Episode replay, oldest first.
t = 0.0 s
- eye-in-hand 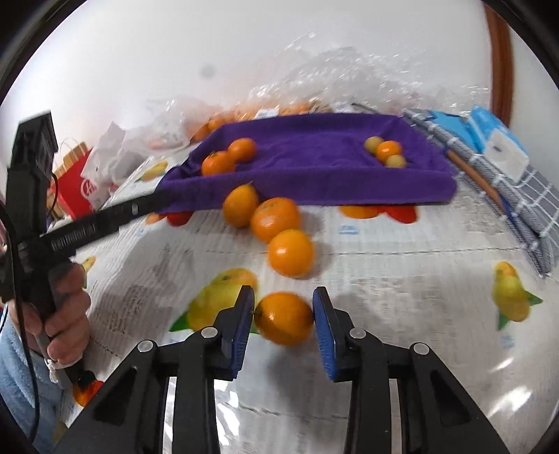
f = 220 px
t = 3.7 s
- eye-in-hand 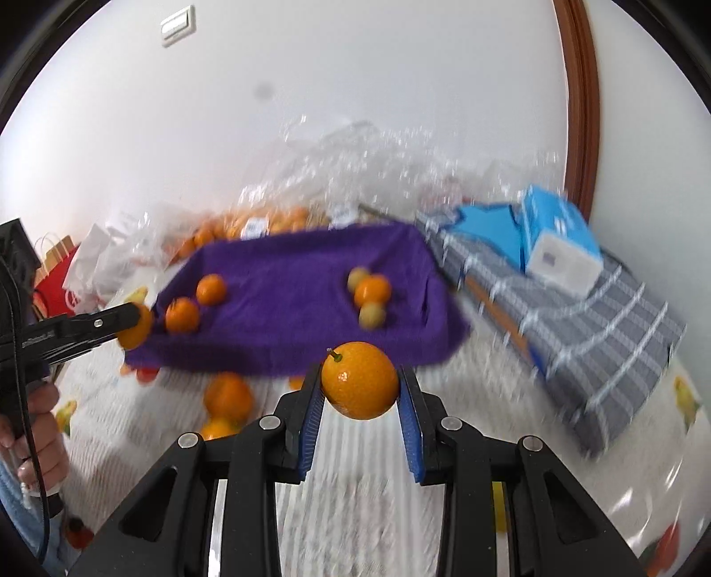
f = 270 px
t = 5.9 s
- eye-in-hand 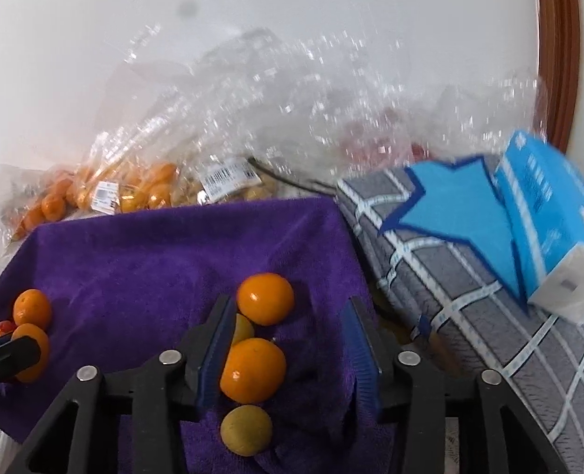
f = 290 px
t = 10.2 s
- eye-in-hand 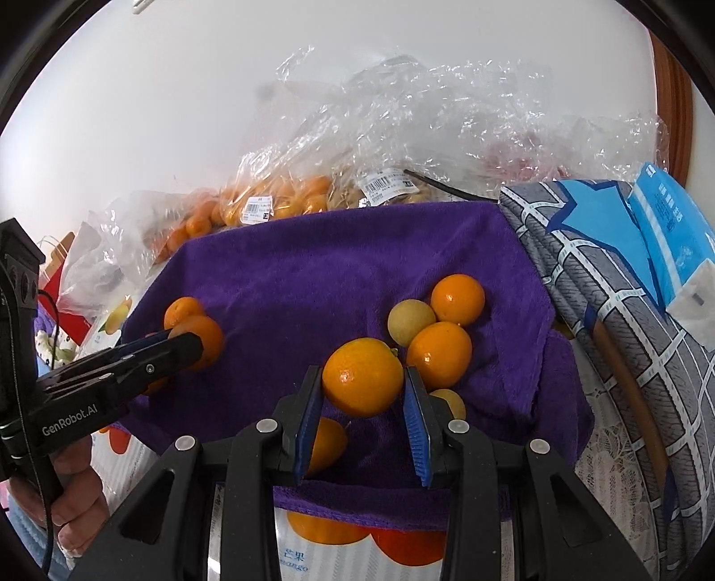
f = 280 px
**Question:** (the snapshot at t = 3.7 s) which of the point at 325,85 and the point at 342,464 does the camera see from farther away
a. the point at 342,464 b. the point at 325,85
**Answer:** b. the point at 325,85

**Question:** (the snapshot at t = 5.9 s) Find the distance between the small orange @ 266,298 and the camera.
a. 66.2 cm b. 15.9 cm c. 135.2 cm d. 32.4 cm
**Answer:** b. 15.9 cm

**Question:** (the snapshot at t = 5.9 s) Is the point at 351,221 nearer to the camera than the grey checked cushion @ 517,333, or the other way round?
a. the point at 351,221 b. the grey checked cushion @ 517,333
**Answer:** b. the grey checked cushion @ 517,333

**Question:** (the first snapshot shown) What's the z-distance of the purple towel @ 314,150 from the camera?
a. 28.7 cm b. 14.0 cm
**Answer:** a. 28.7 cm

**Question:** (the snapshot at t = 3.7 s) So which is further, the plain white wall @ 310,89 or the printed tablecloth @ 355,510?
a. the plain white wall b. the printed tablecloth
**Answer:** a. the plain white wall

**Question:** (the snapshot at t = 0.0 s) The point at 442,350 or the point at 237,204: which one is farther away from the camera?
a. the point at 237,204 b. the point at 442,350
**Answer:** a. the point at 237,204

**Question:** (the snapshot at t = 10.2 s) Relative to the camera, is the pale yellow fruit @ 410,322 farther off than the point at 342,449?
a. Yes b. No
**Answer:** a. Yes

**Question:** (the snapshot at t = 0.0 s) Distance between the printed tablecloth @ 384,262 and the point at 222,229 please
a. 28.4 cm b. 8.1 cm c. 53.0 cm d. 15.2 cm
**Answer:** d. 15.2 cm

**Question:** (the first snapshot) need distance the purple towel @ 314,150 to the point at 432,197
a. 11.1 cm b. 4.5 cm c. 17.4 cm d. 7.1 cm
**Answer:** c. 17.4 cm

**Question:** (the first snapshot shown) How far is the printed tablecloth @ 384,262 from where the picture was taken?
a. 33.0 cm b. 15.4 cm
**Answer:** b. 15.4 cm

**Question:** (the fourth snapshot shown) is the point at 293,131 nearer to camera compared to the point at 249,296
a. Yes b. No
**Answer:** b. No

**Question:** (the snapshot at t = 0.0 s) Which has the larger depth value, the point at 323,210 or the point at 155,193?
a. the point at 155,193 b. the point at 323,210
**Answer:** b. the point at 323,210

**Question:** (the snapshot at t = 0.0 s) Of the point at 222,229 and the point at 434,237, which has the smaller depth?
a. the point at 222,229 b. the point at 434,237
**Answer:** b. the point at 434,237

